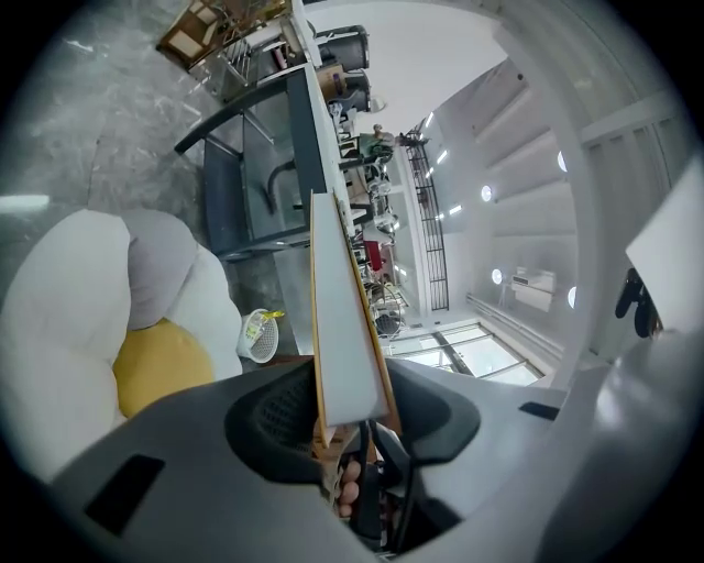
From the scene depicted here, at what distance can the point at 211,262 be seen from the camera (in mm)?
459

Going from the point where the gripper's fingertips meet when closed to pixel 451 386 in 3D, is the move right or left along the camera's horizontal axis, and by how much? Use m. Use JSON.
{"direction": "right", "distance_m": 0.039}

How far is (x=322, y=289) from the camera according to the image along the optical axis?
0.117 metres

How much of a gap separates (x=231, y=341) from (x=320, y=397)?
0.749 m

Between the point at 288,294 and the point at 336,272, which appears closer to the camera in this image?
the point at 336,272

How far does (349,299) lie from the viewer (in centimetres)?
11.3

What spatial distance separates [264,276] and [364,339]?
101.0cm

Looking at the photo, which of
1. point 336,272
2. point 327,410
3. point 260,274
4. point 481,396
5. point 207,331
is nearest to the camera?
point 481,396

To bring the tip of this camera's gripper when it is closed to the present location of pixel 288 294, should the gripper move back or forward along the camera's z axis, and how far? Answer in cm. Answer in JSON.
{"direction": "forward", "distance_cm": 92.1}

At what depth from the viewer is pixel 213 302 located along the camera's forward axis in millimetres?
494

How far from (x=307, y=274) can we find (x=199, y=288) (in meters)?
1.000

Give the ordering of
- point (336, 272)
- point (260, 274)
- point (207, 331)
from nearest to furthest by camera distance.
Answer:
point (336, 272) < point (207, 331) < point (260, 274)

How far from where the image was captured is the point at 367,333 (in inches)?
4.02

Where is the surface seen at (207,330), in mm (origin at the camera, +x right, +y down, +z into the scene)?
(-506, 186, 474)

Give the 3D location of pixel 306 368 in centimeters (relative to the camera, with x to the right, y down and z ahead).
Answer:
(-2.7, 5.6, 9.4)

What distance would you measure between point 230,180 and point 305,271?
0.864 m

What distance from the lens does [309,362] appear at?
0.321 feet

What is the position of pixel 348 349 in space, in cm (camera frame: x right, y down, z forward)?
(-0.1, 4.4, 9.8)

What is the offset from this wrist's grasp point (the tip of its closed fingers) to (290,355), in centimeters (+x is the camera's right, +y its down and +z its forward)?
(-39.8, 46.1, 90.7)

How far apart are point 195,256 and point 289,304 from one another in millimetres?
685

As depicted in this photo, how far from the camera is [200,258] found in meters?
0.417

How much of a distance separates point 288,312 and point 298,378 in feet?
3.282

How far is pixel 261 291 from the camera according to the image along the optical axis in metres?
0.974

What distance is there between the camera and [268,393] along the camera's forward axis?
2.54 inches

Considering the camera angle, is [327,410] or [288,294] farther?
[288,294]

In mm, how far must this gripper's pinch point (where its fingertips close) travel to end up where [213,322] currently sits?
646

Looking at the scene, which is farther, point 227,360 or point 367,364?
point 227,360
